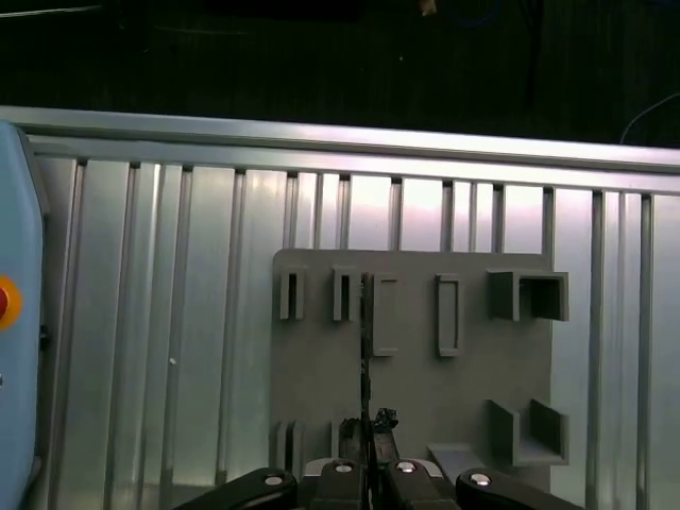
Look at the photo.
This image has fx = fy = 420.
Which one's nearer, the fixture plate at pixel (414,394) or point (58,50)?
the fixture plate at pixel (414,394)
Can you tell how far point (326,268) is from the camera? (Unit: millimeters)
309 millimeters
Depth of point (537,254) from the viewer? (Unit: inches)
12.5 inches
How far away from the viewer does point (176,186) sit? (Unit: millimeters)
314 millimeters
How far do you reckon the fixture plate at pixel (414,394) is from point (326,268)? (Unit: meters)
0.113 meters
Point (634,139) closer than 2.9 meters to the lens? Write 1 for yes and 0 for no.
1
